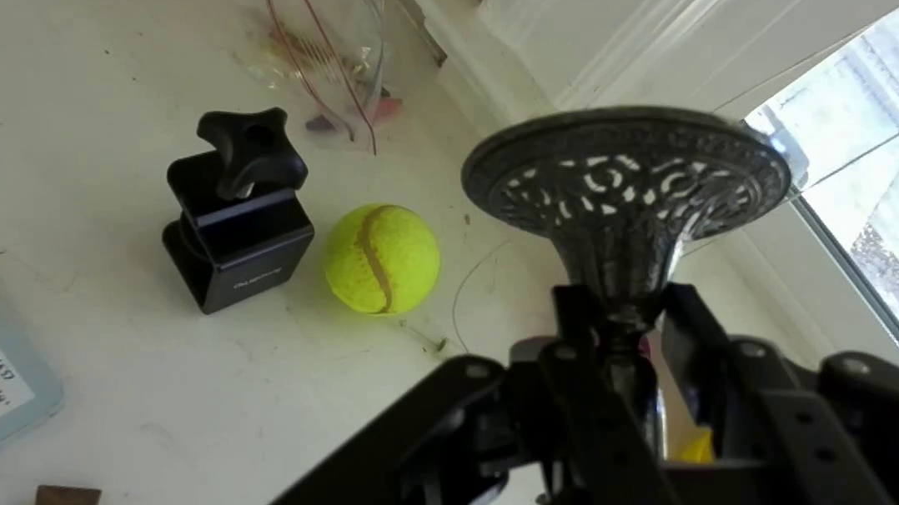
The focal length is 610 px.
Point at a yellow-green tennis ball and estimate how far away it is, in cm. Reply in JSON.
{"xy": [381, 259], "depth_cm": 32.3}
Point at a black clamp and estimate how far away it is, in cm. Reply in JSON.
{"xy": [239, 212], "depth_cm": 27.8}
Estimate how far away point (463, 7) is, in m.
0.415
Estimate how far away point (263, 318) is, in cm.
33.3
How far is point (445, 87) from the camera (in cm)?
46.8
